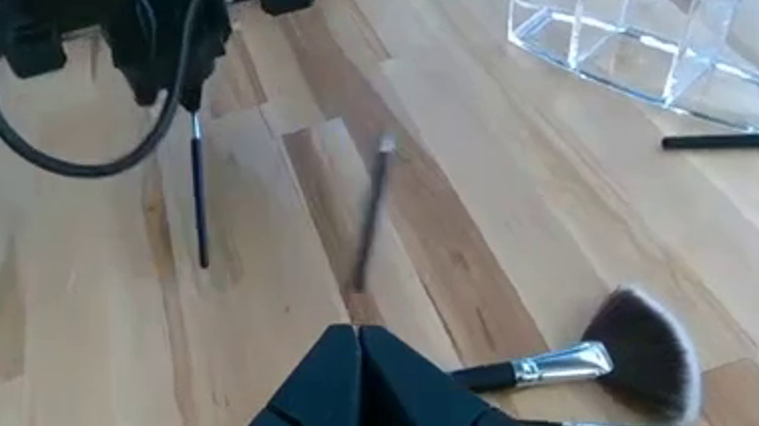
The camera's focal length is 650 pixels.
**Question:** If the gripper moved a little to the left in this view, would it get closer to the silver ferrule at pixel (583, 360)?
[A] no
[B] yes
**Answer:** [A]

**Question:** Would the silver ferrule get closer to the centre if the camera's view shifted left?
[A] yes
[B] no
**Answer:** [B]

